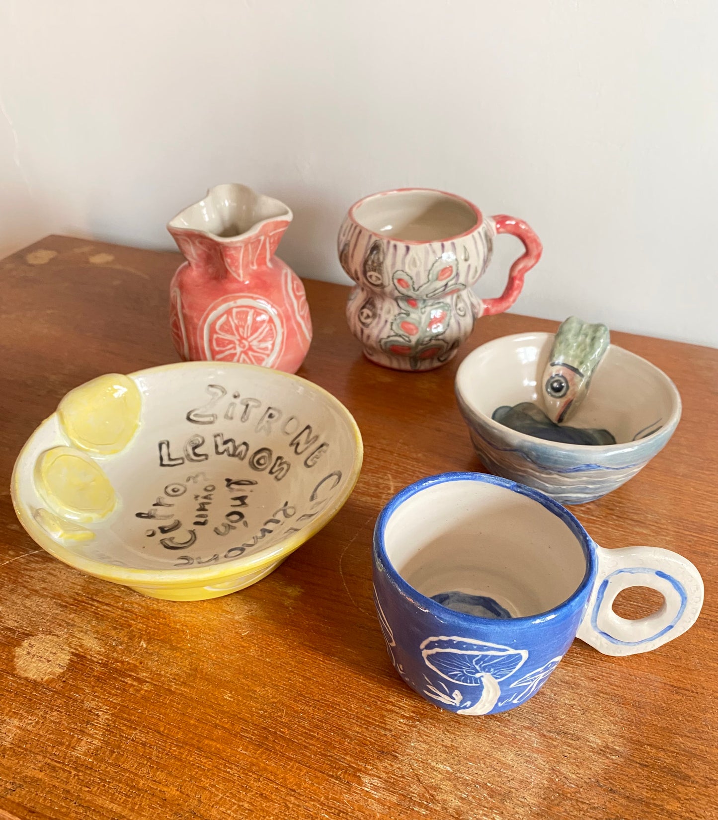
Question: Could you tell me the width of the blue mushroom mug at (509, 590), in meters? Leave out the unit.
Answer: 0.093

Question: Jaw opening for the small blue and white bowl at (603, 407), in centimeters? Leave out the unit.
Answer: 10.6

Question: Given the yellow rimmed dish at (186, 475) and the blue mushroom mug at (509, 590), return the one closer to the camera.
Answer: blue mushroom mug

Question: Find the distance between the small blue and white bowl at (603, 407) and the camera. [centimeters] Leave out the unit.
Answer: 50.0

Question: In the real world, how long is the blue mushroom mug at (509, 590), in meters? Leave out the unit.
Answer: 0.133

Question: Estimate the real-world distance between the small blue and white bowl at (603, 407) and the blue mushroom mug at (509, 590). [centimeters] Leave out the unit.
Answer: 13.1

